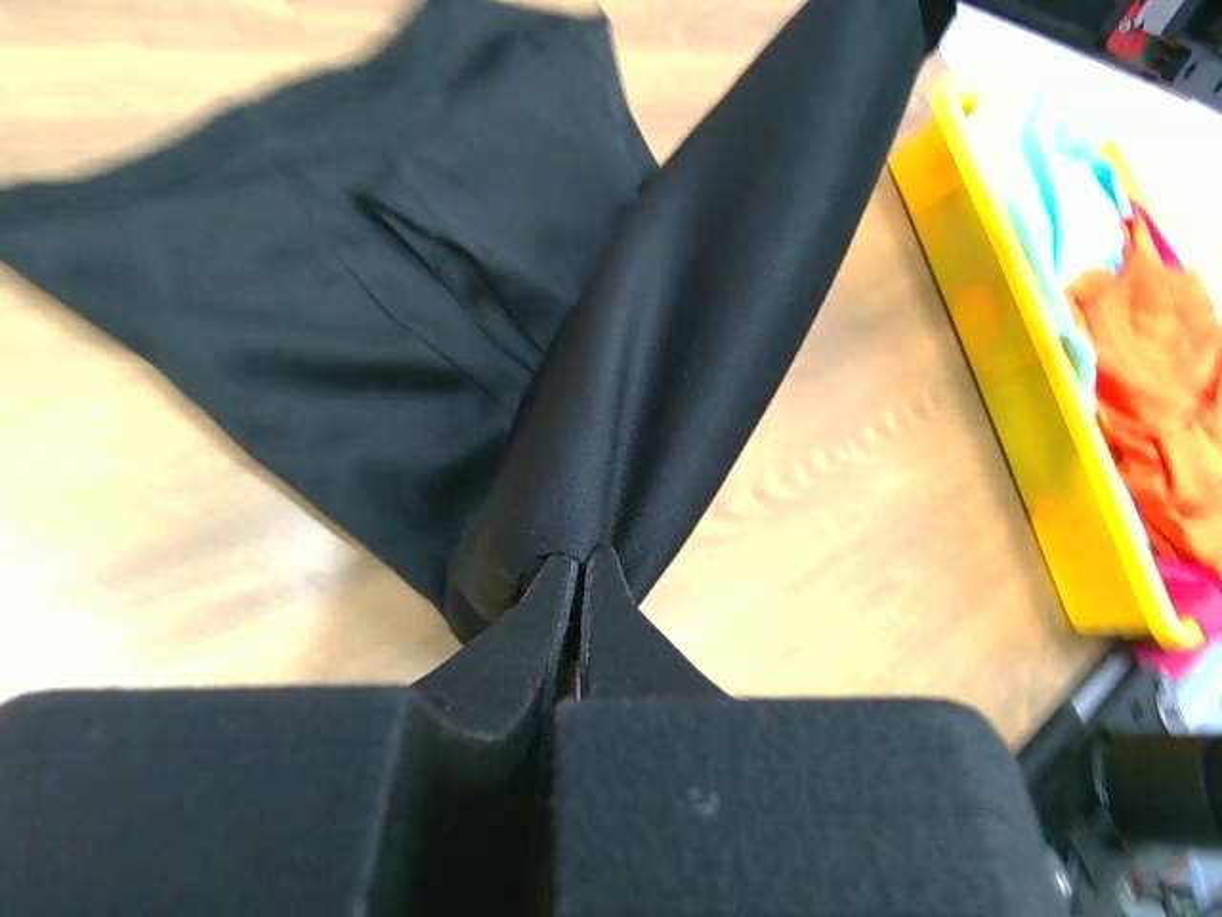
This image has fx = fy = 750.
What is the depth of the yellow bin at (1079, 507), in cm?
46.9
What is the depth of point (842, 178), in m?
0.20
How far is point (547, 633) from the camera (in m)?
0.10
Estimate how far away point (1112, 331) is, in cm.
48.3
